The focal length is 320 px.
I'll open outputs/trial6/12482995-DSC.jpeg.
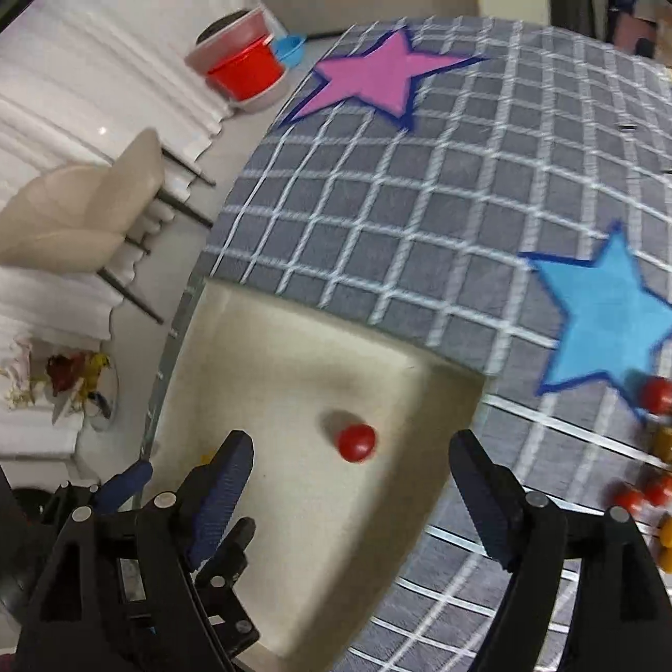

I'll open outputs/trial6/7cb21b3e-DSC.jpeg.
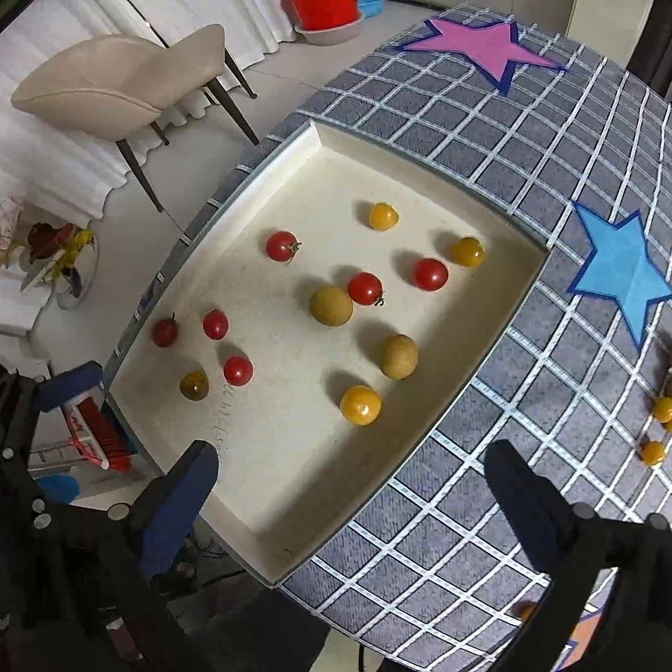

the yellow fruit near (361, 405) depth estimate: 18.3 centimetres
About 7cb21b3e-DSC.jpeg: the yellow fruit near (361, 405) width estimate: 2.4 centimetres
